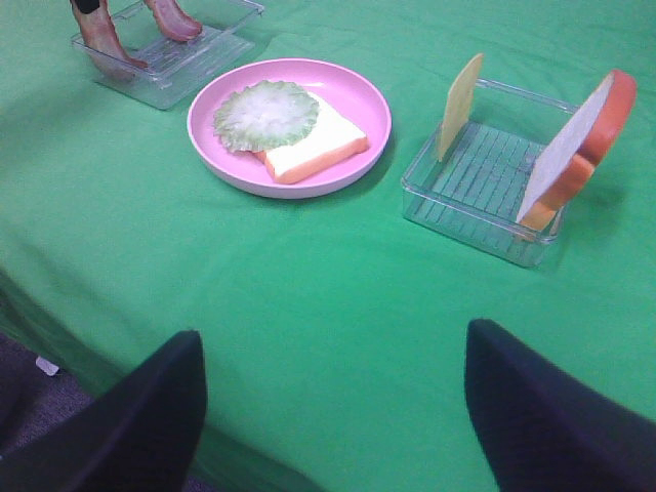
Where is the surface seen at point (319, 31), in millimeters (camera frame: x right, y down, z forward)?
(-12, -261, 688)

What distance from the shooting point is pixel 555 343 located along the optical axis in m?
0.392

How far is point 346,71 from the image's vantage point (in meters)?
0.575

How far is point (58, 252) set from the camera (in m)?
0.439

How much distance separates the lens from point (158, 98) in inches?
22.81

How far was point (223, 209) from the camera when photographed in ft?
1.552

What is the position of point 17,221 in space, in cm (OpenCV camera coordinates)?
(-27.6, -0.4, 46.0)

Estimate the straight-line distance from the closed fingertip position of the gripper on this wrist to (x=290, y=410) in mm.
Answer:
254

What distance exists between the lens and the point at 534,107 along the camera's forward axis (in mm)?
549

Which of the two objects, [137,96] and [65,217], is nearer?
[65,217]

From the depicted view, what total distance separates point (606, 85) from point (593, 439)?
0.415 m

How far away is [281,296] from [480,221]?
0.177 meters

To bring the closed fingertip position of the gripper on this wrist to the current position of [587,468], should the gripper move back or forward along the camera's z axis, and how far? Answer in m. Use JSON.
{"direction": "back", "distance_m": 0.050}

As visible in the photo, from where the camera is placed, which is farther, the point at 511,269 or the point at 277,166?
the point at 277,166

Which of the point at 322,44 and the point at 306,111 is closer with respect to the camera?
the point at 306,111

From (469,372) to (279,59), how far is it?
53.2cm

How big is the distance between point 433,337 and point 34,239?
0.348 metres

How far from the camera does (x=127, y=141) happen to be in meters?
0.532

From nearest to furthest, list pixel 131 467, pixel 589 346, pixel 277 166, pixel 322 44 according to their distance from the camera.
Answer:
pixel 131 467 < pixel 589 346 < pixel 277 166 < pixel 322 44

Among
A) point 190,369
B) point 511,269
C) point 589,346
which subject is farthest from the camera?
point 511,269

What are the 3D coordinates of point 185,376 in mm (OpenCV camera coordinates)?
(-28, 30, 102)

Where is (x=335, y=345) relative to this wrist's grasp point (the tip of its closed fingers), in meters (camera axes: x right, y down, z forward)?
(0.005, 0.059, 0.266)

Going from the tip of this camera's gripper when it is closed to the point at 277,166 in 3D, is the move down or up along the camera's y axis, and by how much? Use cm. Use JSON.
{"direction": "up", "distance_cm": 8.8}

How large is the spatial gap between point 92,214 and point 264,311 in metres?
0.191

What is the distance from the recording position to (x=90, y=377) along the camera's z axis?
45.6cm

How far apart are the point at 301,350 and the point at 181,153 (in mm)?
253

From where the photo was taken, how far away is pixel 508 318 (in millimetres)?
406
